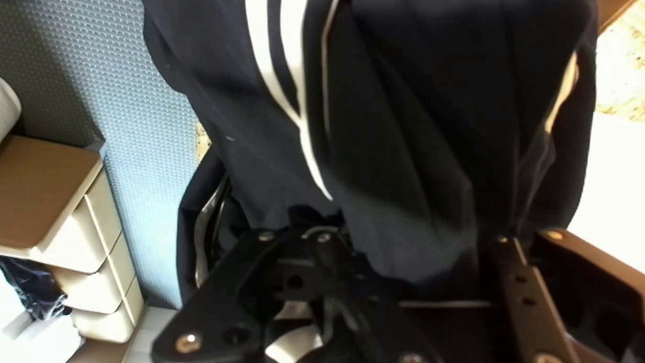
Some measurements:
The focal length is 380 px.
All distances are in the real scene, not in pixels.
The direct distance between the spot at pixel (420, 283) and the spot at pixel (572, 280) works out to 0.04 meters.
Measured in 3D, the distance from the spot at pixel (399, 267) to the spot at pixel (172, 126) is 2.16 meters.
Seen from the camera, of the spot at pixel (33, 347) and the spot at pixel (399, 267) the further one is the spot at pixel (33, 347).
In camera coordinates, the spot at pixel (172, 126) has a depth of 2.07 meters.
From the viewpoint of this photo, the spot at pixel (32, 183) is 2.00 meters away.
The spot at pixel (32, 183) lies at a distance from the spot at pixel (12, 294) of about 1.19 meters.
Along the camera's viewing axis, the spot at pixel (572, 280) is 0.11 meters out.
